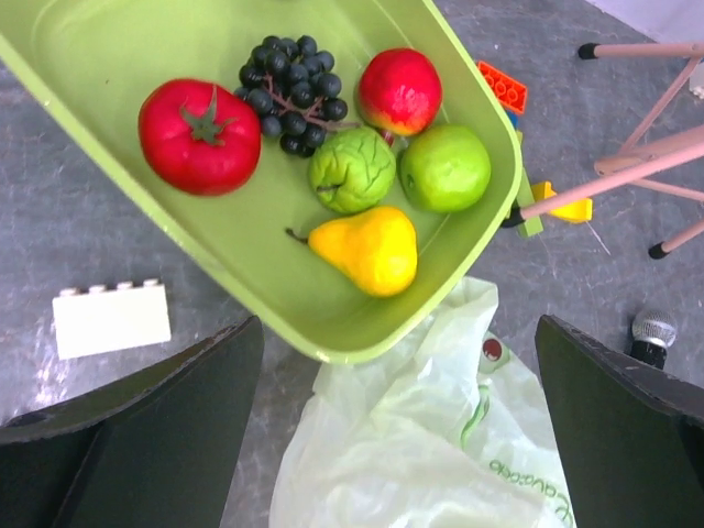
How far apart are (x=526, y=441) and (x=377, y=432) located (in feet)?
0.459

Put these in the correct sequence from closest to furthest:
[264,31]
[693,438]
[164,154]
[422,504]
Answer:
[693,438]
[422,504]
[164,154]
[264,31]

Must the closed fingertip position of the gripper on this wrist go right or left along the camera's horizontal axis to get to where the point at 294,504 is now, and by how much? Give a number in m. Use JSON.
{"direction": "left", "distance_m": 0.045}

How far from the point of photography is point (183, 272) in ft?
1.234

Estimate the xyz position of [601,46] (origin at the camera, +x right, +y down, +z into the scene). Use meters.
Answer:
(0.302, -0.264, 0.546)

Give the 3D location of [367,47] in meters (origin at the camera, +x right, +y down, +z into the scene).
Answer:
(0.016, -0.202, 0.447)

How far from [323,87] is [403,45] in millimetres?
120

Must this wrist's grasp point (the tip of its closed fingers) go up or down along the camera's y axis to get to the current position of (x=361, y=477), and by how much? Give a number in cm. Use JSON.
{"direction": "down", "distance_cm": 9.6}

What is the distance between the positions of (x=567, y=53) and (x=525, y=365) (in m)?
0.394

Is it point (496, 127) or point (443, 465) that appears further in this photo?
point (496, 127)

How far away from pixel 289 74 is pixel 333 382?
0.765 ft

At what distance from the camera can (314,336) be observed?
0.366 m

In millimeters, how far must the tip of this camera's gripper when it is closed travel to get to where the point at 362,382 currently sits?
230

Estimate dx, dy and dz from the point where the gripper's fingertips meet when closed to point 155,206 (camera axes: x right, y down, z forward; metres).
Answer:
(-0.130, -0.053, 0.148)

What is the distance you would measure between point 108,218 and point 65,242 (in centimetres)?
3.1

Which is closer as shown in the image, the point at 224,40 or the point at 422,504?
the point at 422,504

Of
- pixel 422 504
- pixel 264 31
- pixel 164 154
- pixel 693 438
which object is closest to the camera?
pixel 693 438

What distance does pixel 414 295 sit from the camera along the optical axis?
38.4 centimetres

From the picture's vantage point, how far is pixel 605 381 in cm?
9.3

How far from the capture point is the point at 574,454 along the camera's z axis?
0.111 metres

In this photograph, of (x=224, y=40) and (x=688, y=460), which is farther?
(x=224, y=40)

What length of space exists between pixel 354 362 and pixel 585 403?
0.794ft

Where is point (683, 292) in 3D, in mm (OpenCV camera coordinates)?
(464, 39, 616)

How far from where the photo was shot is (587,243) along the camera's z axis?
55.0 cm

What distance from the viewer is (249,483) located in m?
0.379

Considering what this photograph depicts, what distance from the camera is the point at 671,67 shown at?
0.655 metres

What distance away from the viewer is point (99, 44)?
367mm
